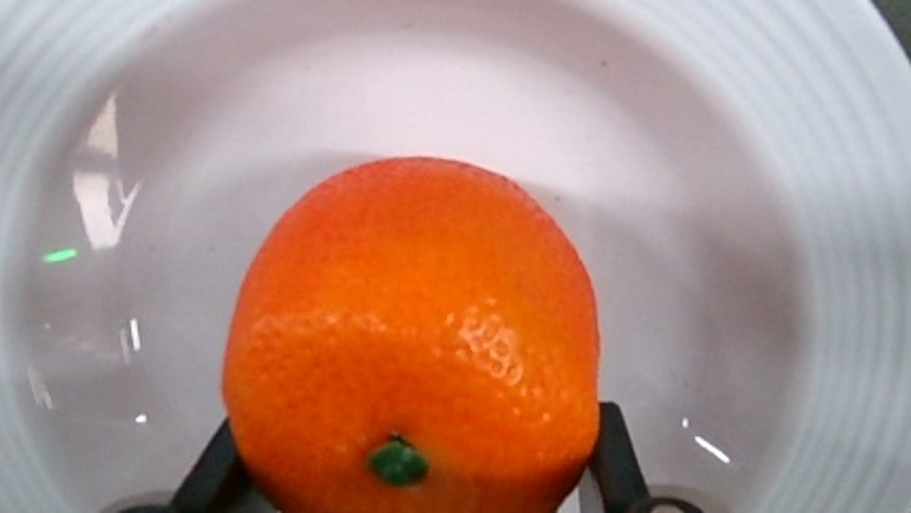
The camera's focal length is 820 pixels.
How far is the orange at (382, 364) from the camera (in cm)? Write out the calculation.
Real size: about 6.0 cm
Edge pixels: (225, 364), (598, 364)
Size in pixels = 598 - 225 = 373 px
Depth = focal length * real size / size in pixels = 820 * 6.0 / 373 = 13.2 cm
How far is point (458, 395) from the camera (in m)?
0.121
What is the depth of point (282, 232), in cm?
14.0
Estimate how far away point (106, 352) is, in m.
0.177
